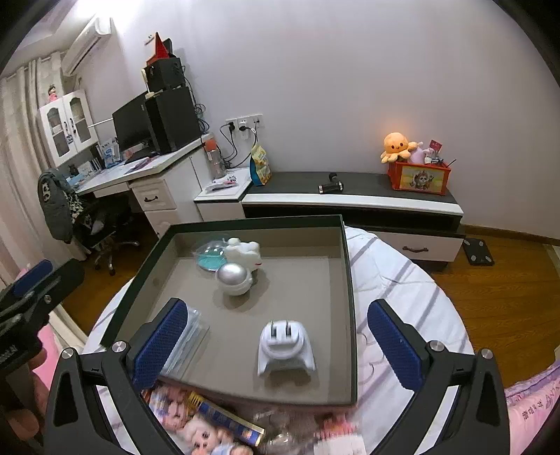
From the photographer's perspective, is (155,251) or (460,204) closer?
(155,251)

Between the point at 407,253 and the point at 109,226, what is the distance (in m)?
2.097

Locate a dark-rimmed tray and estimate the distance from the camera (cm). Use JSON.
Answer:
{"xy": [347, 266], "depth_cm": 22.5}

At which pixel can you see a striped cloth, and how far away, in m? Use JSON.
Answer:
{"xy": [392, 280], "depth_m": 0.248}

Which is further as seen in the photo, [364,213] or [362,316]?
[364,213]

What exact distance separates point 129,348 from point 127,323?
8.91 inches

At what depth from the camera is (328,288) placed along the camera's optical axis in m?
0.263

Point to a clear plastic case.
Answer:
(191, 333)

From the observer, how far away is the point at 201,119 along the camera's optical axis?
1.210 metres

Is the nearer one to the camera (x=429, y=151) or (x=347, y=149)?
(x=429, y=151)

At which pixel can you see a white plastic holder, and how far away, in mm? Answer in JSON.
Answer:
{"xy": [285, 348], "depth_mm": 165}

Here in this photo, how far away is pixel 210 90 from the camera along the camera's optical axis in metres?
1.061

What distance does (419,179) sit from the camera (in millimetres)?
893

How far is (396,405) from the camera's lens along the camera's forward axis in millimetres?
136

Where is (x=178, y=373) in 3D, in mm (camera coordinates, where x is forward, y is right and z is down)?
(195, -112, 152)

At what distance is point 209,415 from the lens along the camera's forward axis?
13.2 centimetres

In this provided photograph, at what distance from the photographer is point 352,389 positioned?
0.126 m

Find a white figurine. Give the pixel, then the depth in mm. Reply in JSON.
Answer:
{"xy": [245, 251], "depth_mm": 266}

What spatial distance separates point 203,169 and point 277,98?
62.0 cm

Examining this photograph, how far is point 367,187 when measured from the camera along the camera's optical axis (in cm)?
103.6

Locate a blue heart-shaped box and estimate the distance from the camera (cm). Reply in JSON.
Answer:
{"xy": [209, 257], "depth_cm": 32.1}

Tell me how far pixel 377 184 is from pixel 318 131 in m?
0.445

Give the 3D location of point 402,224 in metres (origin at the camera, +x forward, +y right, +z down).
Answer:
(0.932, 0.620, -0.078)
